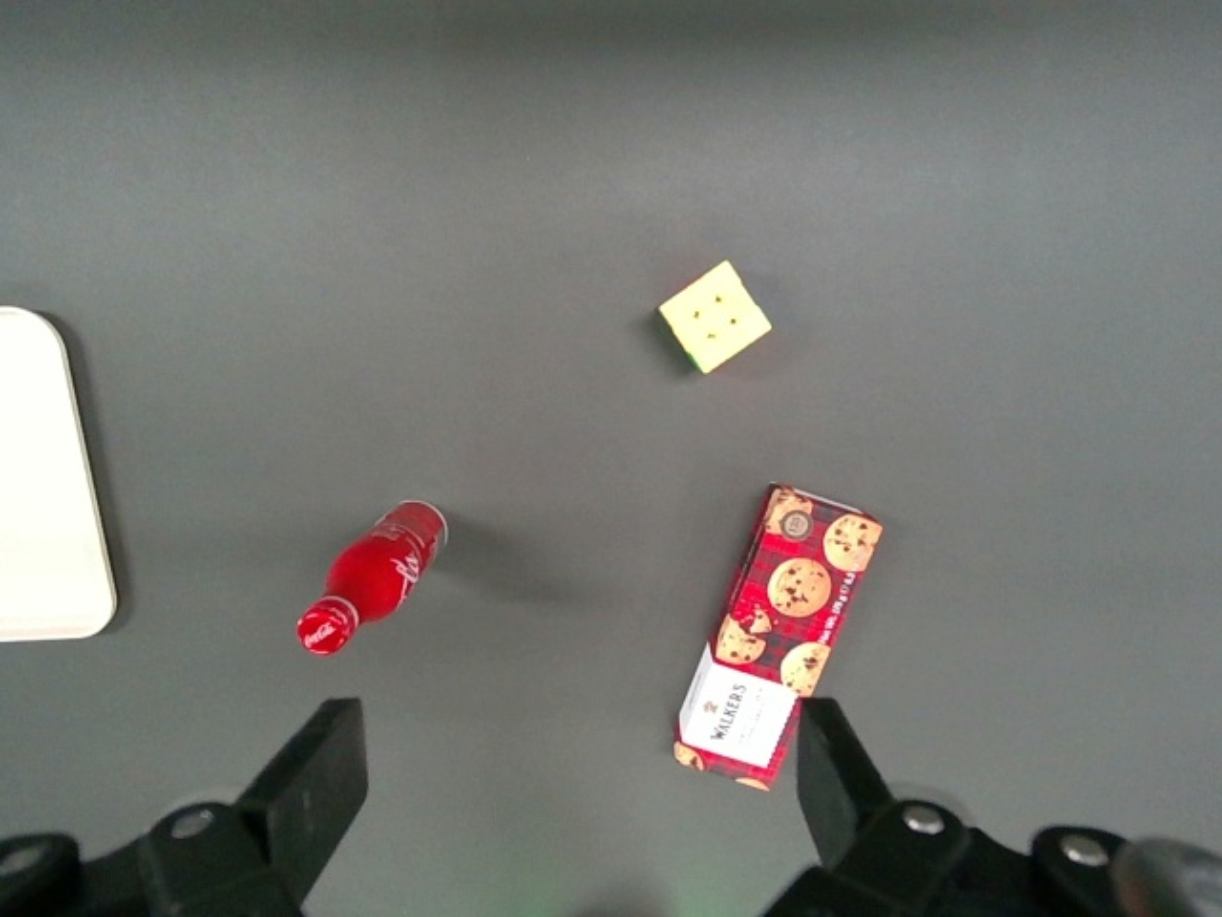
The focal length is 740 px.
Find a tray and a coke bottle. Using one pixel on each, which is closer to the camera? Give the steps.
Tray: at (42, 480), depth ≈ 58.3 cm
Coke bottle: at (377, 575), depth ≈ 47.0 cm
Depths: 47.0 < 58.3
Closer: coke bottle
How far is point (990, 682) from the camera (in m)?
0.625
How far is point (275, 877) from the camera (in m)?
0.101
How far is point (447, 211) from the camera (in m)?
0.544
